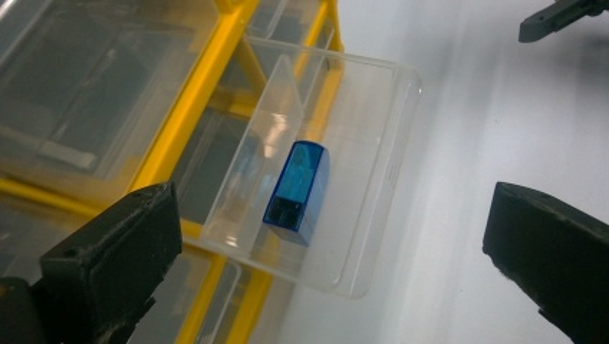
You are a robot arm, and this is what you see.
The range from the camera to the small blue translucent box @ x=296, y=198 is 0.173 m.
